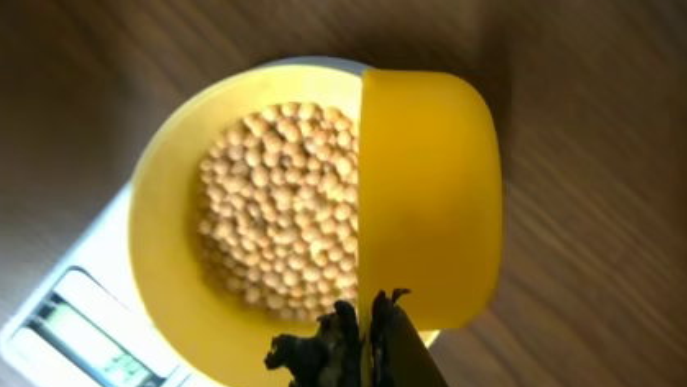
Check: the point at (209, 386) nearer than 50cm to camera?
Yep
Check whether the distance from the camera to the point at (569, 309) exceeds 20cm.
Yep
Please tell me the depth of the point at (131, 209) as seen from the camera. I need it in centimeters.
18.2
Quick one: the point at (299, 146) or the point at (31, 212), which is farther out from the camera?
point at (31, 212)
